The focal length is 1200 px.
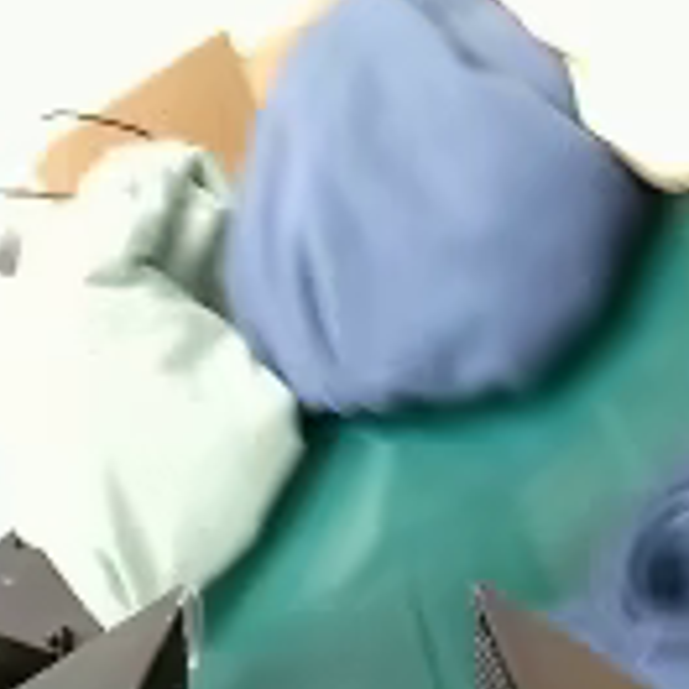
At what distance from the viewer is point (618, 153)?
45.7cm

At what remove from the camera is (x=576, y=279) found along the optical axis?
44.9cm

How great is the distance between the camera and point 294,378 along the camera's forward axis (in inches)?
20.37

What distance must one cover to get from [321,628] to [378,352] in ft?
0.39

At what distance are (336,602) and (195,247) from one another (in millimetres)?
191

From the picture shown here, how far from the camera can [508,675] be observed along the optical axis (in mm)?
139

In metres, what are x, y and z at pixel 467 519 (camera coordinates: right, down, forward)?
(0.048, 0.068, 0.466)

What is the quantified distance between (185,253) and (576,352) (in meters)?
0.21

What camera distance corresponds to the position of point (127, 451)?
1.682ft

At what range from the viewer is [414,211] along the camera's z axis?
0.46 metres

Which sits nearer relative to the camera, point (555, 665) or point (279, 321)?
point (555, 665)

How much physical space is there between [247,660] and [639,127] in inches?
10.58

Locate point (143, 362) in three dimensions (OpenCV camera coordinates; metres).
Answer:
(-0.090, 0.008, 0.532)

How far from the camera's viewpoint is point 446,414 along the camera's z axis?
0.50m

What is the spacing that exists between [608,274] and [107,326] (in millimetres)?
222

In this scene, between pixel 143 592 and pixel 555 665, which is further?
pixel 143 592

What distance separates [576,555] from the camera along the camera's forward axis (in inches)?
16.77

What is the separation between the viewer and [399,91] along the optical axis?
18.18 inches

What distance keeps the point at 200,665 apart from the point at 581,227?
0.25 m

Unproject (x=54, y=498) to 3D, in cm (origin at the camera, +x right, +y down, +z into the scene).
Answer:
(-12.6, 6.7, 50.9)
